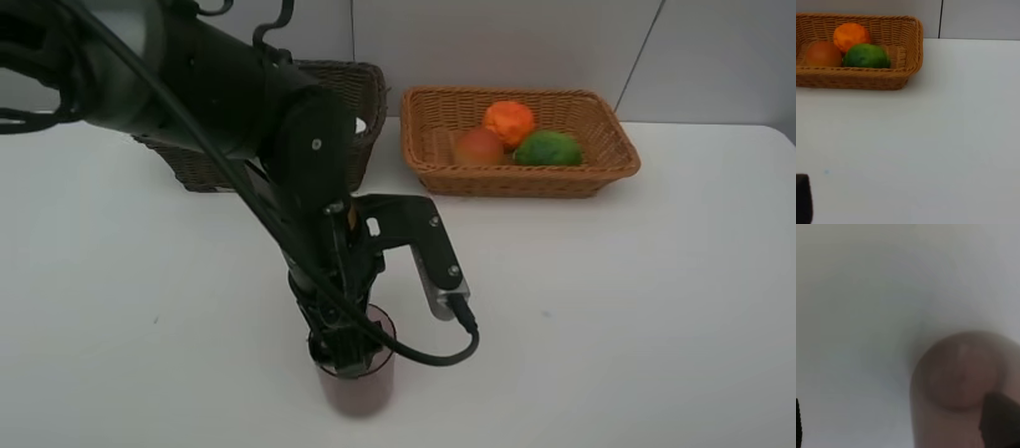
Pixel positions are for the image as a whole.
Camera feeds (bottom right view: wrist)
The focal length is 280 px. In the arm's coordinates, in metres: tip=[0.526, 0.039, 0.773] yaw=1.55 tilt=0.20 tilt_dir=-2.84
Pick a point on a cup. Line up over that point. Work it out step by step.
Cup: at (959, 382)
Spot straight below the gripper: (892, 373)
Error right in the image ≈ 0.039 m
Error up in the image ≈ -0.005 m
Image right, in the arm's axes = (cos(yaw), sin(yaw)) = (cos(1.55), sin(1.55)) = (0.021, 1.000)
Image up, in the arm's axes = (-sin(yaw), cos(yaw)) = (-1.000, 0.021)
Move = error right * image right + error up * image up = 0.039 * (0.021, 1.000) + (-0.005) * (-1.000, 0.021) = (0.006, 0.039) m
Goal = tip + move = (0.526, 0.039) + (0.006, 0.039) = (0.532, 0.078) m
Length of the move = sqrt(0.006^2 + 0.039^2) = 0.039 m
Already lined up (within 0.02 m)? 0.039 >= 0.02, so no
